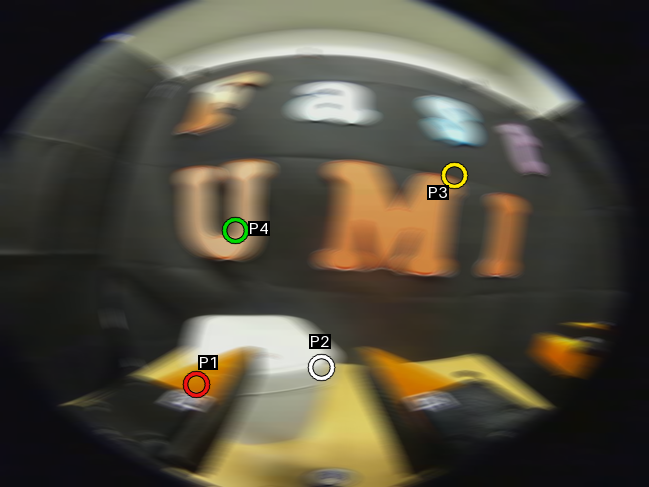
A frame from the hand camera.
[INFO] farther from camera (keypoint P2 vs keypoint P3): keypoint P3
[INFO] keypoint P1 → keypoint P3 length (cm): 72.8
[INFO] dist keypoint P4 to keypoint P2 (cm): 47.8
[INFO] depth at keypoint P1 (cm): 7.3
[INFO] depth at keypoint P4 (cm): 58.4
